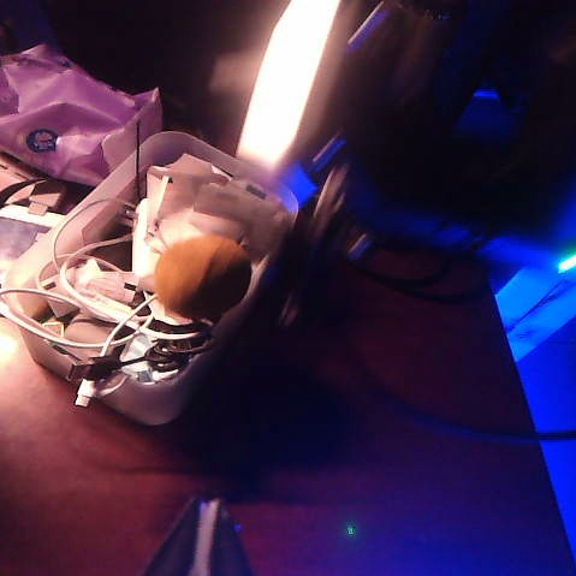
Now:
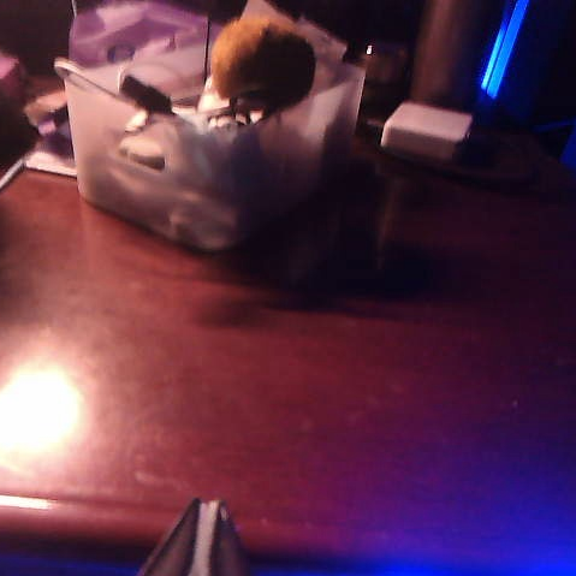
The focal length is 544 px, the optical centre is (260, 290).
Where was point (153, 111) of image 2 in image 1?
[101, 377]
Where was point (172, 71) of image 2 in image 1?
[105, 201]
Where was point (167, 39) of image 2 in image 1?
[93, 134]
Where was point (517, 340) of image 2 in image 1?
[394, 517]
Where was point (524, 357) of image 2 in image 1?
[397, 536]
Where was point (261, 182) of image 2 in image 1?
[199, 374]
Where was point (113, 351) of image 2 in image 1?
out of view
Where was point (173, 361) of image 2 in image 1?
out of view
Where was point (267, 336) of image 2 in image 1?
hidden
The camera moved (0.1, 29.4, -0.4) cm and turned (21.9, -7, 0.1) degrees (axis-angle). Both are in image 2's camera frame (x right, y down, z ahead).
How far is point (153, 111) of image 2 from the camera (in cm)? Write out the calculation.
Match in image 1: (101, 377)
Lens distortion: small
Without the rotation = (101, 377) rotated by (-21.9, 7, -0.1) degrees = (154, 610)
Shift in y = 610 − 111 = 499 px
Pixels from centre = 610 − 290 = 320 px
Depth = (focal length × move down − pixels from centre × move ahead) ÷ shift = (544 × 29.4 − 320 × (-0.4)) ÷ 499 = (15993.6 − (-128)) ÷ 499 = 16121.6 ÷ 499 = 32.3 cm
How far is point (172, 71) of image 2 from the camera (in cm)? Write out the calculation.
Match in image 1: (105, 201)
Lens distortion: small
Without the rotation = (105, 201) rotated by (-21.9, 7, -0.1) degrees = (174, 412)
Shift in y = 412 − 71 = 341 px
Pixels from centre = 412 − 290 = 122 px
Depth = (focal length × move down − pixels from centre × move ahead) ÷ shift = (544 × 29.4 − 122 × (-0.4)) ÷ 341 = (15993.6 − (-48.8)) ÷ 341 = 16042.4 ÷ 341 = 47.0 cm
